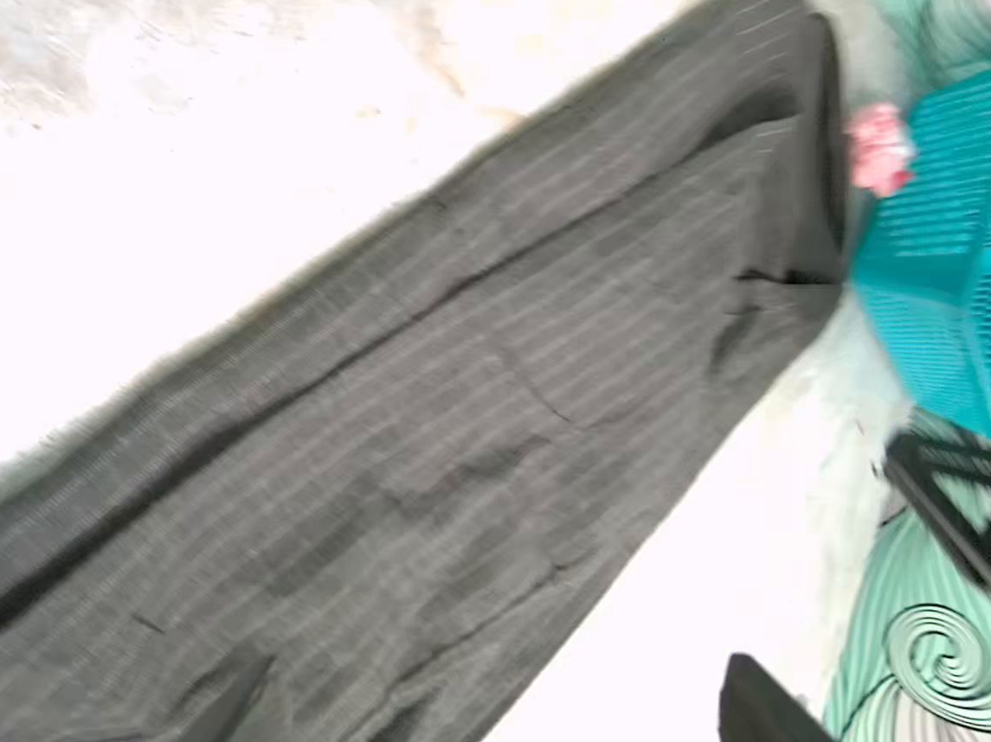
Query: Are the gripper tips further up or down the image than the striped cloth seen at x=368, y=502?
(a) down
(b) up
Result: a
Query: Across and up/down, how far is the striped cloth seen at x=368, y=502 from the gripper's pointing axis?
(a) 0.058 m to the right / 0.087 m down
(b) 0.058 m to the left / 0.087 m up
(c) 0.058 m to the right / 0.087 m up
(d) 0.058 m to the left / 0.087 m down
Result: d
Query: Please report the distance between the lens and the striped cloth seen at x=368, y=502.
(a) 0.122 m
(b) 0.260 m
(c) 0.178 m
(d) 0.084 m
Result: b
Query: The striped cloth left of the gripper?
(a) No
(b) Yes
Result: b
